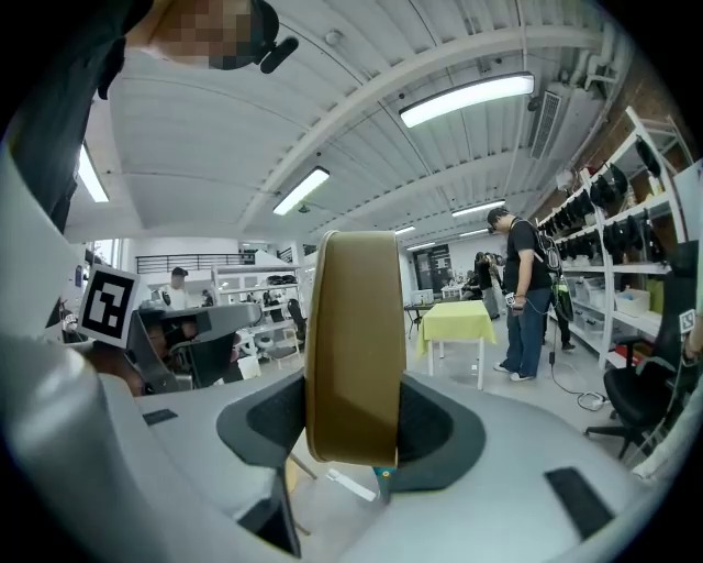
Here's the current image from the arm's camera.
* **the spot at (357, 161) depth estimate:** 7 feet.
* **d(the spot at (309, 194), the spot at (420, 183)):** 6 feet.
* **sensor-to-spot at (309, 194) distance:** 9 feet.
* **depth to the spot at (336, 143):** 5 feet.
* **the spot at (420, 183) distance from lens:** 8 feet.
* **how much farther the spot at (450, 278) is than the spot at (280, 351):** 9 feet.
